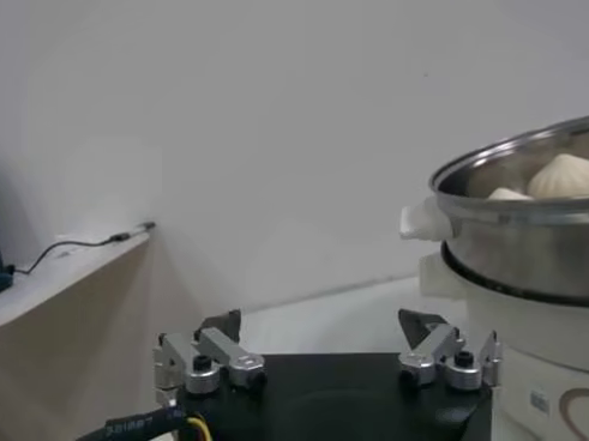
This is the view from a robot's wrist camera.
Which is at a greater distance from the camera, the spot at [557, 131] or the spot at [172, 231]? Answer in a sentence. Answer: Out of the spot at [557, 131] and the spot at [172, 231], the one further from the camera is the spot at [172, 231].
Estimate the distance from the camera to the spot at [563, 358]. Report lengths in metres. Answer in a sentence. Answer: The depth at the spot at [563, 358] is 0.273 m.
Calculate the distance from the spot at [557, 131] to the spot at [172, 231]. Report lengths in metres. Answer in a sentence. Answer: The Euclidean distance from the spot at [557, 131] to the spot at [172, 231] measures 0.631 m.
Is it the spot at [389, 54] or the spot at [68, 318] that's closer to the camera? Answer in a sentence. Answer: Between the spot at [389, 54] and the spot at [68, 318], the one that comes first in depth is the spot at [389, 54].
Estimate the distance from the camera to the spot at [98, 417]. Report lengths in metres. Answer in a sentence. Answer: In this image, the depth of the spot at [98, 417] is roughly 0.906 m.
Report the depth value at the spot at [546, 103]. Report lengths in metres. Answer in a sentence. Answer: In this image, the depth of the spot at [546, 103] is roughly 0.592 m.
